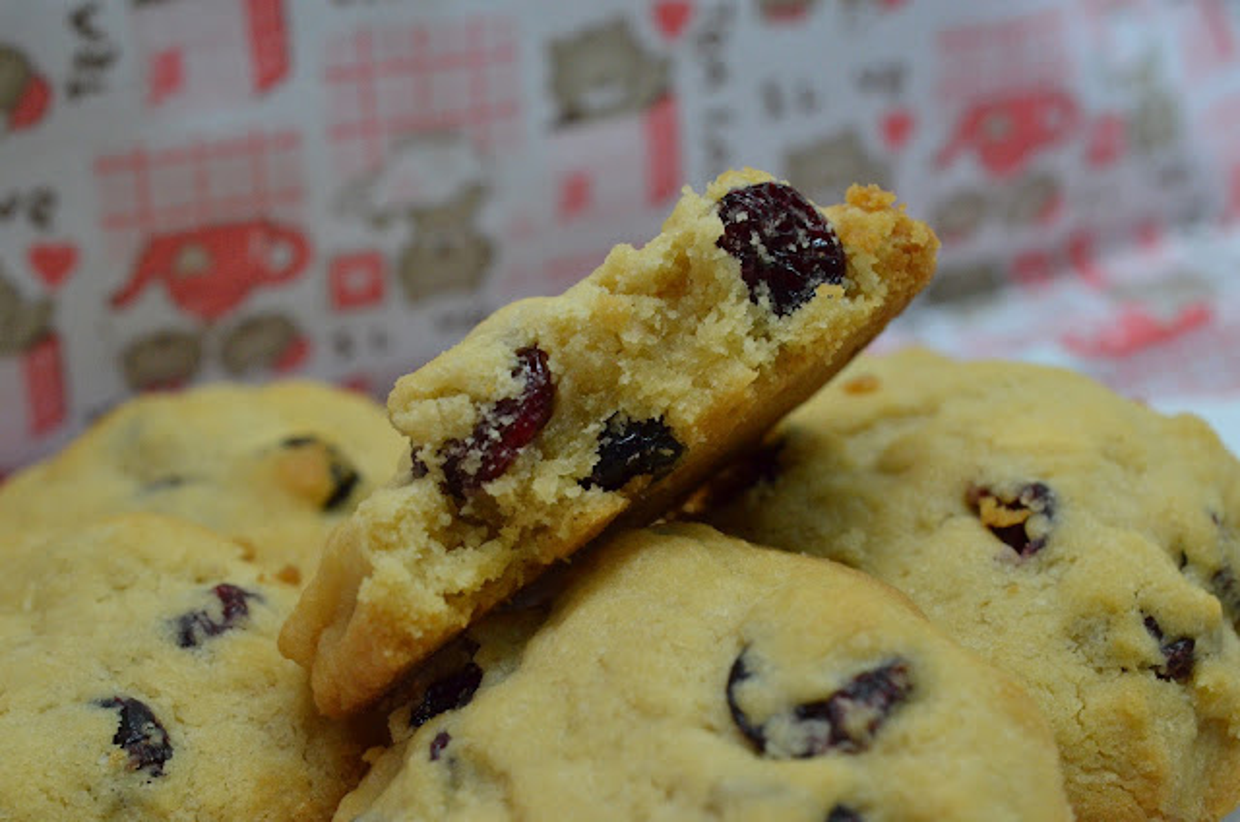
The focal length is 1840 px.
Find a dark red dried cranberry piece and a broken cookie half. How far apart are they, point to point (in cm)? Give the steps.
Dark red dried cranberry piece: at (828, 714), depth ≈ 14.8 cm
Broken cookie half: at (601, 410), depth ≈ 17.0 cm
Offset across the image ≈ 3.1 cm
Depth offset = 17.0 - 14.8 = 2.2 cm
Total distance = sqrt(offset across the image^2 + depth offset^2) = sqrt(3.1^2 + 2.2^2) = 3.8 cm
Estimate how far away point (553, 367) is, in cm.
16.7
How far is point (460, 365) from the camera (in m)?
0.165
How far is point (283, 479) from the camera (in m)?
0.223
